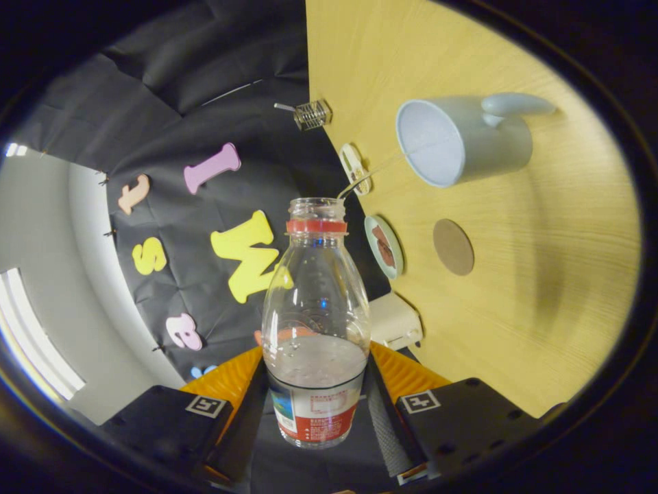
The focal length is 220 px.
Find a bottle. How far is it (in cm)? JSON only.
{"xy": [317, 318], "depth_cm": 9.6}
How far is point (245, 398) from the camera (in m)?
0.07
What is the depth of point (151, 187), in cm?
84.2
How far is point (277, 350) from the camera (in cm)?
9.6
